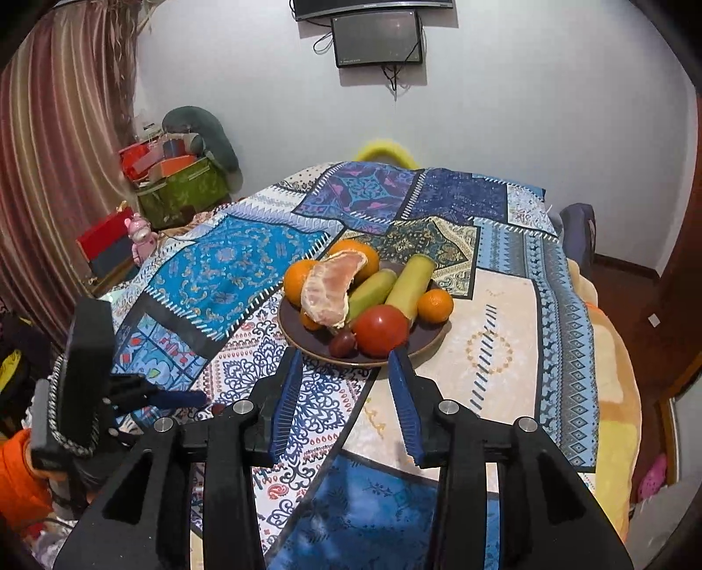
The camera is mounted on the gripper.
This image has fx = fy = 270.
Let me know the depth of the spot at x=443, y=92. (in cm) 93.4
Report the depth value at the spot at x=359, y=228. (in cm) 49.0
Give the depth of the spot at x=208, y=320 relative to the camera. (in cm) 33.1
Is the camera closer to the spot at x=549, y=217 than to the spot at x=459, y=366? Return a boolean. false
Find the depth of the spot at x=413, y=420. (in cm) 7.8
